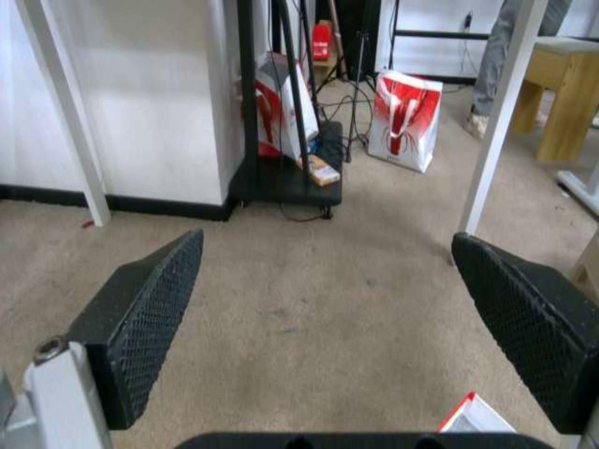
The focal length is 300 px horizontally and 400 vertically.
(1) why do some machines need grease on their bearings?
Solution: grease cuts down friction and wear so the parts can turn smoothly.
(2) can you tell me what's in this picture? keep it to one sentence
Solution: a gripper's two black textured fingers reach over a beige carpeted floor, with red and white bags, a black wheeled stand, some cables, a wooden piece of furniture and part of a person's leg in the background.
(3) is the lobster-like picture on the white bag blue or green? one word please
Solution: red
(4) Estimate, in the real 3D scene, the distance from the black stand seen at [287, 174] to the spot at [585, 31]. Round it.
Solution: 274 cm
